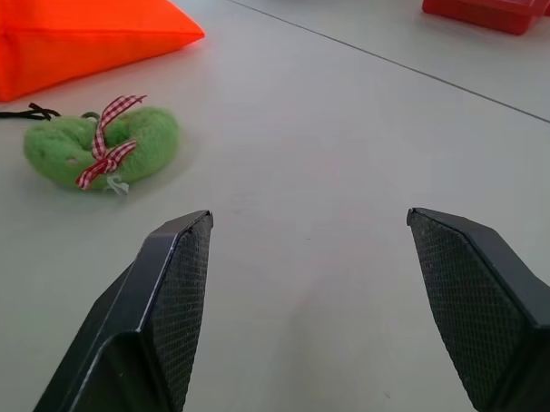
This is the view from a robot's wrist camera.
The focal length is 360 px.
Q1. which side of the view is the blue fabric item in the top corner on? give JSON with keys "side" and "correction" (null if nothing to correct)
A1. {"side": "left", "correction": "the item in the top left corner is orange, not blue"}

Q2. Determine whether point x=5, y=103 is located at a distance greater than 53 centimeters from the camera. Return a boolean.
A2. false

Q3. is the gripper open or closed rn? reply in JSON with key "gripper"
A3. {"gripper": "open"}

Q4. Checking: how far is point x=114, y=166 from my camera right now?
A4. 17.2 centimeters

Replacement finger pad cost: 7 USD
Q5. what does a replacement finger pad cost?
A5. A replacement finger pad costs 7 USD.

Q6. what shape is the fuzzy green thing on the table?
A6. It's a rounded, elongated shape, a bit like a bean.

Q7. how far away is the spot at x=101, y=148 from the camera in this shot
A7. 16.9 centimeters

